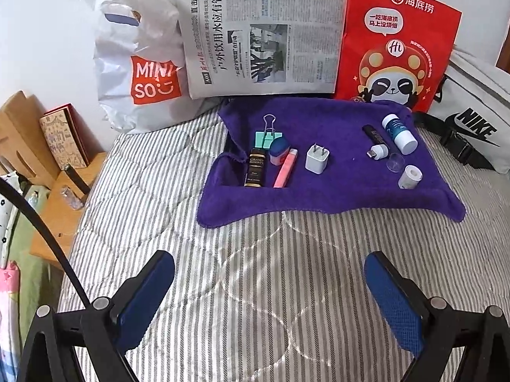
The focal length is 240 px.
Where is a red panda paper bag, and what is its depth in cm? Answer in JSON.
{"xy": [393, 46], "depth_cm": 32.6}
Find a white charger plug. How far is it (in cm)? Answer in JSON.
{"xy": [317, 158], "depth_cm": 32.2}
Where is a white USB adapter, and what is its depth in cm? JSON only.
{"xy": [378, 152], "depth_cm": 34.6}
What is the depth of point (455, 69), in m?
0.325
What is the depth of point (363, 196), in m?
0.284
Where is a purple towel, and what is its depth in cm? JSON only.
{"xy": [343, 196], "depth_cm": 28.2}
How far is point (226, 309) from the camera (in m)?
0.232
